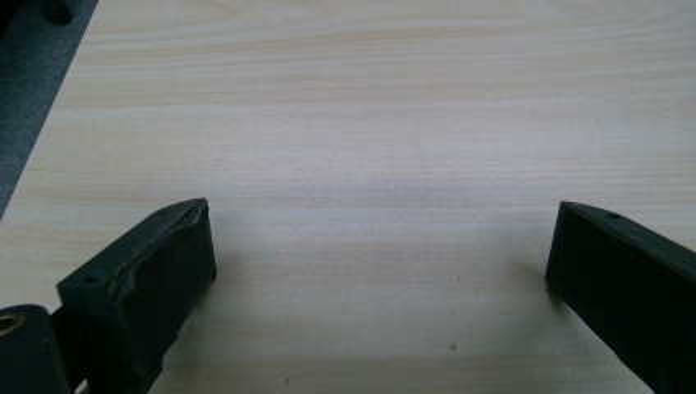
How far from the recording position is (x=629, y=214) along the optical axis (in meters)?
0.106

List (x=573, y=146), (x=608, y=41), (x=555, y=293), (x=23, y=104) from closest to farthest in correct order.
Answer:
(x=555, y=293) < (x=573, y=146) < (x=608, y=41) < (x=23, y=104)

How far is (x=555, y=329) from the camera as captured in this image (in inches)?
3.61

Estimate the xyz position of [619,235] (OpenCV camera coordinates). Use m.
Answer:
(0.052, 0.007, 0.067)

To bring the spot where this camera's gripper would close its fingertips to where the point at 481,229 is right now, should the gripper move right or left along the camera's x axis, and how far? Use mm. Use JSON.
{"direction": "right", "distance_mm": 29}

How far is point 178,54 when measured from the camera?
135 mm

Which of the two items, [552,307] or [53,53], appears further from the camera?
[53,53]

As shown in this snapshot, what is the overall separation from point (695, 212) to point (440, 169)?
0.076 metres

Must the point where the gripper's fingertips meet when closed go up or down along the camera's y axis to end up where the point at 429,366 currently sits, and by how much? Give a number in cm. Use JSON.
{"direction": "down", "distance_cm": 3.5}

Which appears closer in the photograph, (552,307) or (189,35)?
(552,307)

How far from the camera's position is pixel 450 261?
10.0cm

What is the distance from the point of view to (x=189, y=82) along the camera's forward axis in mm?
129

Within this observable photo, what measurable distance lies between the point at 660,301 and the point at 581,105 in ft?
0.282

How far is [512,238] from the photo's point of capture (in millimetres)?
103

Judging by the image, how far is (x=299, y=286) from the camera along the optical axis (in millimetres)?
97

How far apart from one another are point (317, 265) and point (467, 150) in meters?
0.060

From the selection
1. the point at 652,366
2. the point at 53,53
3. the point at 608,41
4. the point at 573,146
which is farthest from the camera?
the point at 53,53

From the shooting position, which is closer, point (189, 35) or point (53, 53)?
point (189, 35)

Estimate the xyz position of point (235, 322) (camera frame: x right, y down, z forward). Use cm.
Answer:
(-2.9, 3.3, 9.3)

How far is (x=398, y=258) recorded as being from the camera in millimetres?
100

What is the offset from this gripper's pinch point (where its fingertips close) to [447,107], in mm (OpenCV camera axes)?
(25, -39, 10)

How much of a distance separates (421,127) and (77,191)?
11.1 centimetres

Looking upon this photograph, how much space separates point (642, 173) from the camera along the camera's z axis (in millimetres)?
112

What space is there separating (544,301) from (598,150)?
0.056 meters

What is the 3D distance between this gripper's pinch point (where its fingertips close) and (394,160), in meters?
0.020

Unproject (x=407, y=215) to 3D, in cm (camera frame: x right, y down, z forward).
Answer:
(1.8, 0.5, 10.6)
